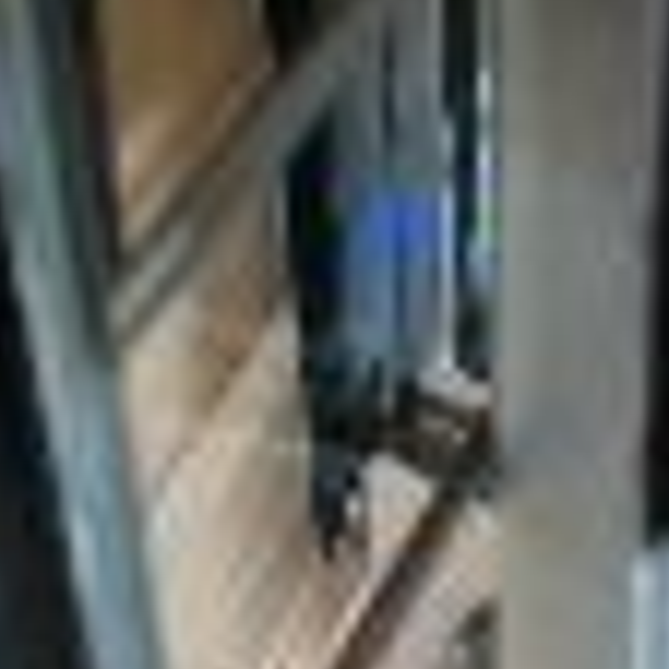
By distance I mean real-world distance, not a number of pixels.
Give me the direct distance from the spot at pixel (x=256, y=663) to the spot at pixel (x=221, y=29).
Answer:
Approximately 9.0 cm.
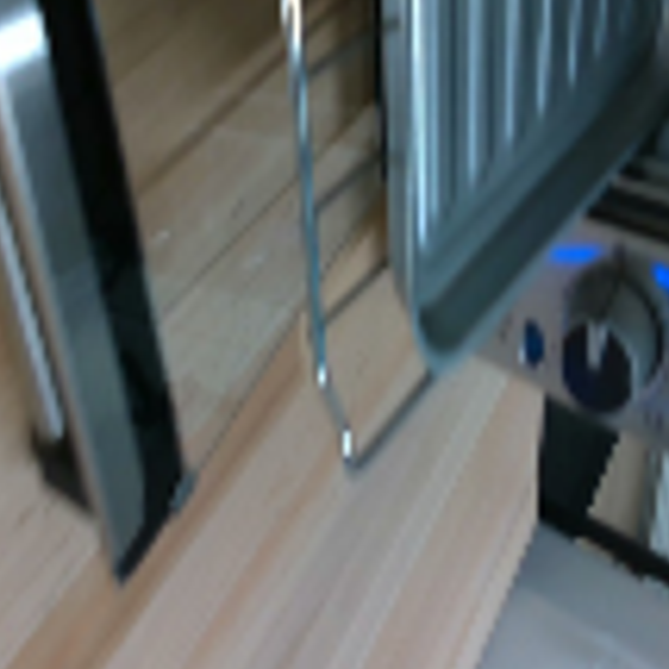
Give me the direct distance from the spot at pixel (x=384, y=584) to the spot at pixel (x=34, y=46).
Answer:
Approximately 35.2 cm.
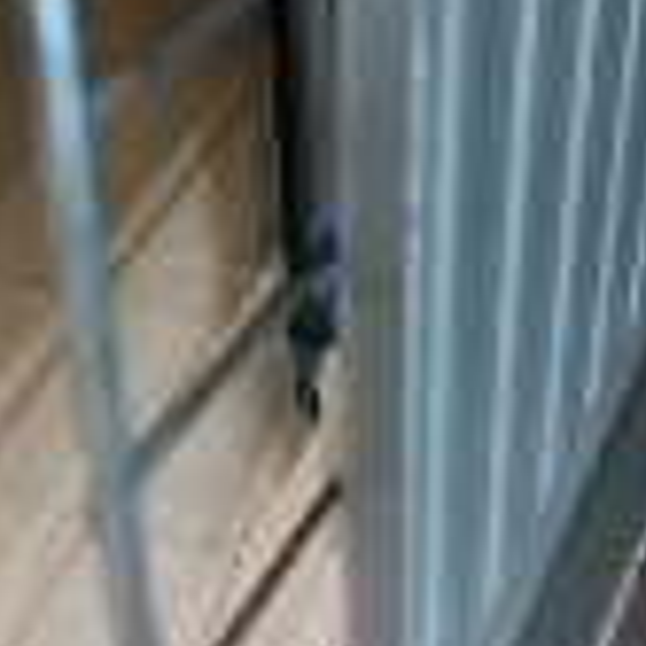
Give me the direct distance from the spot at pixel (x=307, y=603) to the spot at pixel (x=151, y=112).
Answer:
Approximately 17.8 cm.
